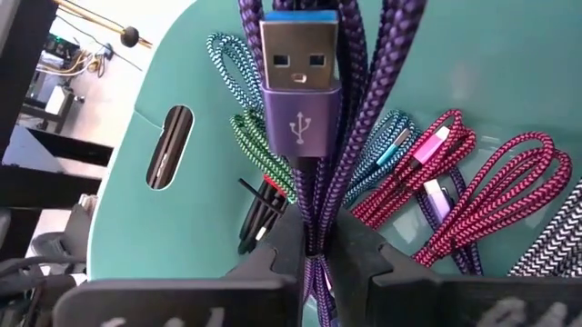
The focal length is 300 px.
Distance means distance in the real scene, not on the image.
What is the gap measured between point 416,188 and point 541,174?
0.179 feet

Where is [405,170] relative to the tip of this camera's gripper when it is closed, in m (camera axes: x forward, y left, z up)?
(0.060, -0.056, 0.016)

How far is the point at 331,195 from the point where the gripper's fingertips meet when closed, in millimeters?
26

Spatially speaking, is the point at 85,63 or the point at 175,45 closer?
the point at 175,45

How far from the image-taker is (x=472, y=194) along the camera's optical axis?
15.2 cm

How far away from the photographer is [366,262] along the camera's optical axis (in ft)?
0.218

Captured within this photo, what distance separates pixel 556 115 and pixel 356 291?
0.128 metres

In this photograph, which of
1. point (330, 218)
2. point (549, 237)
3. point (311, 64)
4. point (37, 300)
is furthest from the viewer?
point (37, 300)

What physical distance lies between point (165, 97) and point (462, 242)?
19.0 centimetres

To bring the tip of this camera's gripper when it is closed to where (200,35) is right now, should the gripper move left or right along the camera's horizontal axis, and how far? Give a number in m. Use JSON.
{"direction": "left", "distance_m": 0.062}

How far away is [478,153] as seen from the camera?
16.0 cm

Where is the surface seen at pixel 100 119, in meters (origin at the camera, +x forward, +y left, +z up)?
(2.438, 1.566, 0.379)

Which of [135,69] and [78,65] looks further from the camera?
[78,65]

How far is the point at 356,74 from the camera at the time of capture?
6.9cm

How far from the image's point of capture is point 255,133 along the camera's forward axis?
0.167 metres

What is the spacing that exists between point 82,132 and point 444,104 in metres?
3.130

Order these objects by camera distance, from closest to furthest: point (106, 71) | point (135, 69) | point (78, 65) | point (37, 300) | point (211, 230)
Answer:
point (211, 230) → point (37, 300) → point (135, 69) → point (106, 71) → point (78, 65)

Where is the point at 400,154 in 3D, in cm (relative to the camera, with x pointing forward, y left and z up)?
(17.1, -6.4, 0.6)

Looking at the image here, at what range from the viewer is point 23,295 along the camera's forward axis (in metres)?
0.280

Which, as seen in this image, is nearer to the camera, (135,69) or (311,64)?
(311,64)

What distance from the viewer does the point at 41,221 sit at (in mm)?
585

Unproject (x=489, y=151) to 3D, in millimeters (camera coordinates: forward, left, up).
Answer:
(156, -107, 7)

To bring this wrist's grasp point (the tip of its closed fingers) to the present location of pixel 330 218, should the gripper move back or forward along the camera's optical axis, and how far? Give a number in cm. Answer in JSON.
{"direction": "back", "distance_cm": 2.0}

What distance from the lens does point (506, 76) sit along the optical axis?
0.126 m

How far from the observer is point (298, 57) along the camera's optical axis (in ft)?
0.210

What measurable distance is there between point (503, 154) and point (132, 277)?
22.4 cm

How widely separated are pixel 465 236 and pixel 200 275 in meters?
0.173
